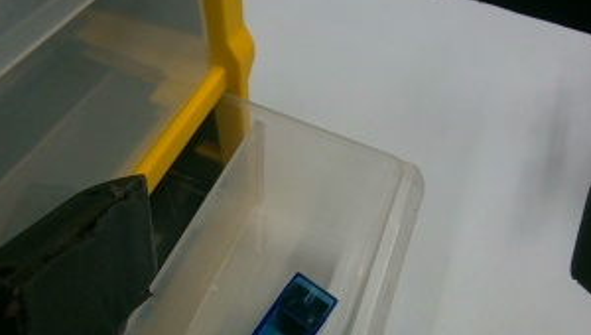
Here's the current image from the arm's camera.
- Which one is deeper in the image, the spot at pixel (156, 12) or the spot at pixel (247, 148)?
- the spot at pixel (247, 148)
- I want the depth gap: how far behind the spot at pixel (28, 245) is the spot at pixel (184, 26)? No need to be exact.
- 9 centimeters
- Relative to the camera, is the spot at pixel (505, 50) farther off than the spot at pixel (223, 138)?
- yes
